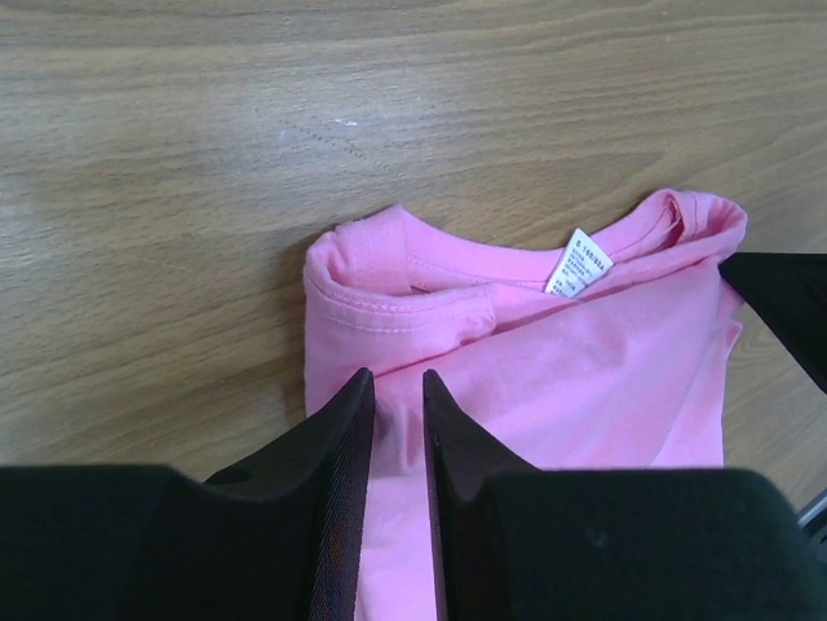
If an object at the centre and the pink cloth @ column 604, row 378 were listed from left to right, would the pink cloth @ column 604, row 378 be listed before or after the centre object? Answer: After
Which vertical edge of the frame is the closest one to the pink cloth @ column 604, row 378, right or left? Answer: Right
